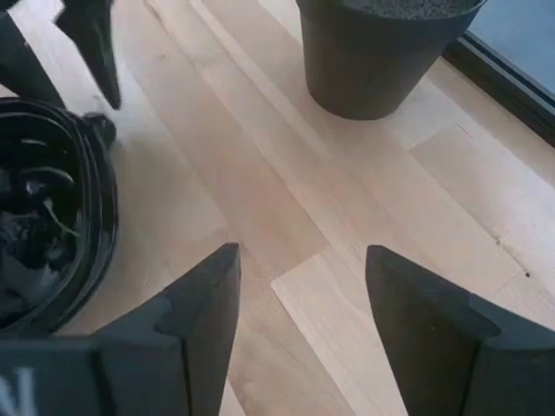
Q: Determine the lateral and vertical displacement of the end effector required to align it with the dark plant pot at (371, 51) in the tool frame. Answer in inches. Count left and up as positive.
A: [-1.9, 2.6]
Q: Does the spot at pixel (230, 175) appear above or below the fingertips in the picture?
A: above
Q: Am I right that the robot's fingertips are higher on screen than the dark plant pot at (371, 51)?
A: no
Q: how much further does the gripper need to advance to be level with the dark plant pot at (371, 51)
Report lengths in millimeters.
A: 146
